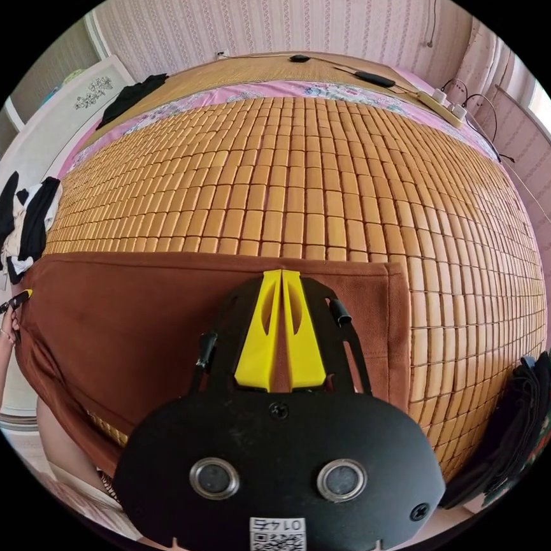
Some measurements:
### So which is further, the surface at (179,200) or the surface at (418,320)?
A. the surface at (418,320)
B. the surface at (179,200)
B

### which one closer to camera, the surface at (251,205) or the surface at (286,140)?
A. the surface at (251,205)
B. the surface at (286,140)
A

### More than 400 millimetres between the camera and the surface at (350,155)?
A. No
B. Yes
A

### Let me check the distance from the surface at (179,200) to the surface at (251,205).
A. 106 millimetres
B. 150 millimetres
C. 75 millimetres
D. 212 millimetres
A

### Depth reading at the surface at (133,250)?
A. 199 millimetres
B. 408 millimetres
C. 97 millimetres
A

